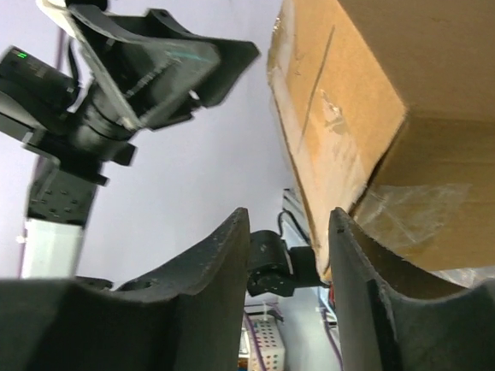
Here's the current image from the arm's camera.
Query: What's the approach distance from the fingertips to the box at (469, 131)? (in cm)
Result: 1.2
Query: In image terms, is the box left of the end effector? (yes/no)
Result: No.
